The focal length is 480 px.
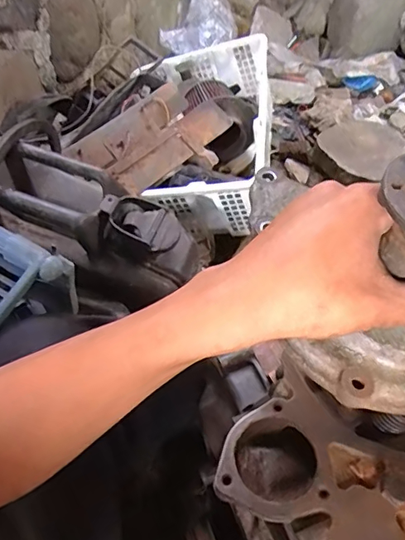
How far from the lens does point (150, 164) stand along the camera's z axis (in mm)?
845

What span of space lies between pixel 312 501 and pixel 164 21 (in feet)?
4.367

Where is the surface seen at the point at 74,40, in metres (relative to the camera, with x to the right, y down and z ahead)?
(-0.274, -0.491, 1.023)

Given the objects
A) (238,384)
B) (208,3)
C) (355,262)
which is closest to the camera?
(355,262)

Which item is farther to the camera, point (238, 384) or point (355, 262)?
point (238, 384)

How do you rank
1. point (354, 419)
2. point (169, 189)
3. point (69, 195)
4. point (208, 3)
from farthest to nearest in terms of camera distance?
point (208, 3) → point (169, 189) → point (69, 195) → point (354, 419)

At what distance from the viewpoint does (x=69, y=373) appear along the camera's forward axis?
0.836 feet

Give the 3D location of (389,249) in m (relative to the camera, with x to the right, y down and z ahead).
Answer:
(0.097, -0.011, 0.249)

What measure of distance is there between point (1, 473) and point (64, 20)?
0.994 m

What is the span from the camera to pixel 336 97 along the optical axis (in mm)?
1355

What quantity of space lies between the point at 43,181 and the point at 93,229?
4.79 inches

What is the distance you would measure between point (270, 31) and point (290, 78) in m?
0.174

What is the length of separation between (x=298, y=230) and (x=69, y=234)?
426 millimetres

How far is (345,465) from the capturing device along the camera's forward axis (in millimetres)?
318

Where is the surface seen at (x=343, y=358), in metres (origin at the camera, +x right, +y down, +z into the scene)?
(0.077, 0.048, 0.265)

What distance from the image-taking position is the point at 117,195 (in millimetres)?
599

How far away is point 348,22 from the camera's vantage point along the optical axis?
1396 mm

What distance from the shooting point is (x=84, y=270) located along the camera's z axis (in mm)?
587

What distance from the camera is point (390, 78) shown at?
142.2 cm

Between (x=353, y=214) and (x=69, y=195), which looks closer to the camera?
(x=353, y=214)

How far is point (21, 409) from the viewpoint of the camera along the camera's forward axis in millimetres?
257

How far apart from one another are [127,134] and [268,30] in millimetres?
873

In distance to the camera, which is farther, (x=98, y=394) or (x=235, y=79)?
(x=235, y=79)
